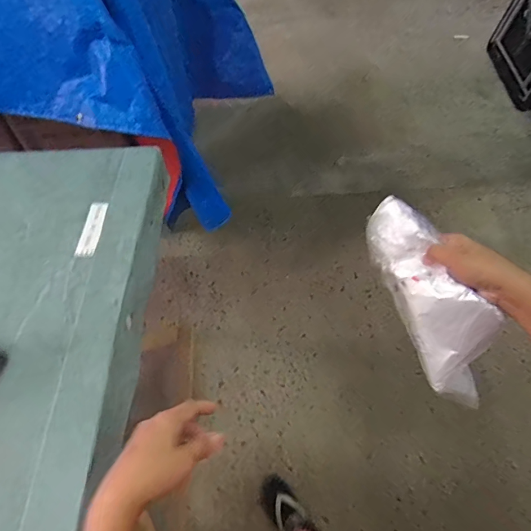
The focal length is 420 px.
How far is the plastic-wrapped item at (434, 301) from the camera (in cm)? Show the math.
Endpoints: (382, 200), (478, 406)
Real span ≈ 26.8 cm
Span in the image = √((478 − 382)² + (406 − 200)²) = 227 px
Distance = focal length × real span ÷ span in the image = 420 × 26.8 ÷ 227 = 49.6 cm
